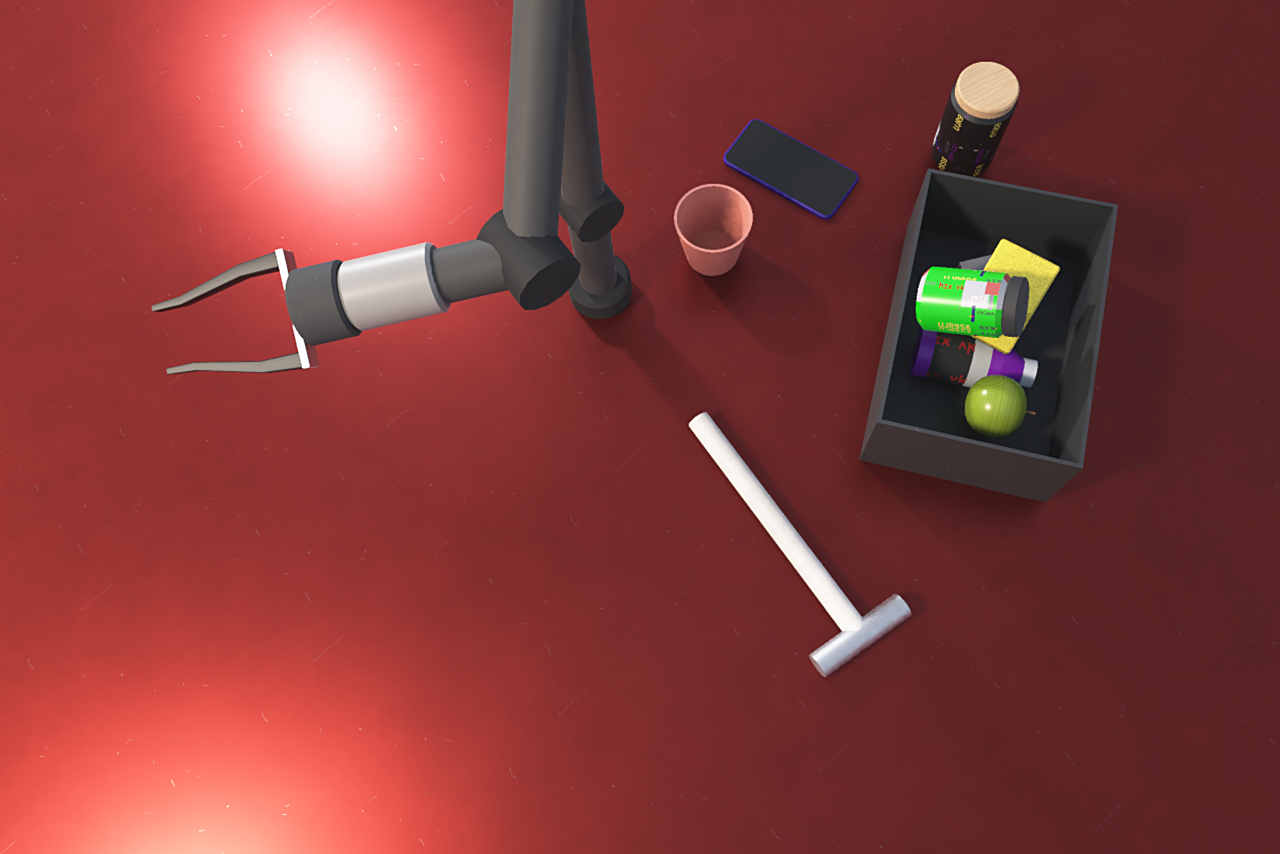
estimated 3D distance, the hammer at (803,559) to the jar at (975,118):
522 millimetres
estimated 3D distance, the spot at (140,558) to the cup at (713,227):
747 millimetres
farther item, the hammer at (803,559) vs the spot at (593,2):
the spot at (593,2)
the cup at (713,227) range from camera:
1271 millimetres
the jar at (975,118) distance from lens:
1183 millimetres
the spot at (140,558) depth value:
1178 millimetres
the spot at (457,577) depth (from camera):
1153 millimetres
